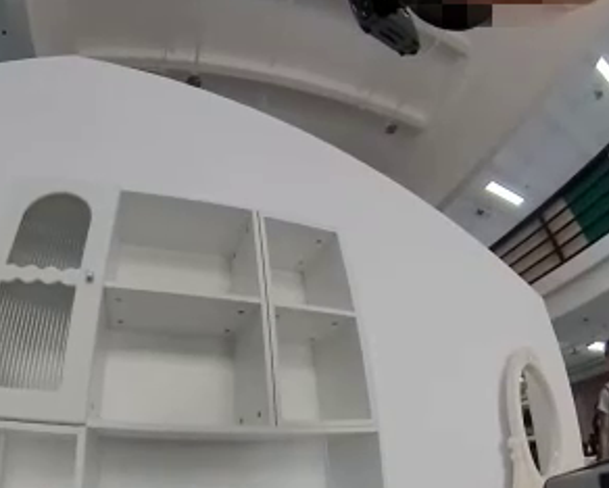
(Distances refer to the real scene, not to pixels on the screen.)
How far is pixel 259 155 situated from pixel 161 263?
2.792ft

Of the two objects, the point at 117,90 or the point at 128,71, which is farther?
the point at 128,71

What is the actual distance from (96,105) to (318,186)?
123.0 cm

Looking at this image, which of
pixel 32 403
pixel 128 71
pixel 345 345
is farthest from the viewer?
pixel 128 71

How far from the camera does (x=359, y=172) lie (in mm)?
1930

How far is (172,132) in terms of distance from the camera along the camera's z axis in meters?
1.50

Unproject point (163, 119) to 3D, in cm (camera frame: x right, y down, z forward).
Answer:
(-67.4, -67.6, 155.1)

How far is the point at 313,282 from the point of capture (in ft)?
3.78

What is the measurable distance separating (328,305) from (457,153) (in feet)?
17.57

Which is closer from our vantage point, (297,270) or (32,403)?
(32,403)

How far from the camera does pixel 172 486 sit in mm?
600

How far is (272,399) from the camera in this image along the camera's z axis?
63.7cm

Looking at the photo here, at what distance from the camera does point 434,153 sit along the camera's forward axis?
586.4 cm

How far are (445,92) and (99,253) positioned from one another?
20.902ft

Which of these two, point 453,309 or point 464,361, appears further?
point 453,309

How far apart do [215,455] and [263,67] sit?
5275 mm

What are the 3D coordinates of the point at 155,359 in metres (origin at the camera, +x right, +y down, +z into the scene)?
(-0.412, 0.314, 0.770)

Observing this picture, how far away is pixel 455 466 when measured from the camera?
1.03 m

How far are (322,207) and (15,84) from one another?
197.1 centimetres

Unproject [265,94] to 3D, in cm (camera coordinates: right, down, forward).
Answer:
(-48.9, -229.7, 493.6)

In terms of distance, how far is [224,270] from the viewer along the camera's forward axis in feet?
3.49

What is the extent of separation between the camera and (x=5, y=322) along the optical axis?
0.44 metres

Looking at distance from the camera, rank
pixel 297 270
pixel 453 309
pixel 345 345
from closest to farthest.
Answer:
1. pixel 345 345
2. pixel 297 270
3. pixel 453 309
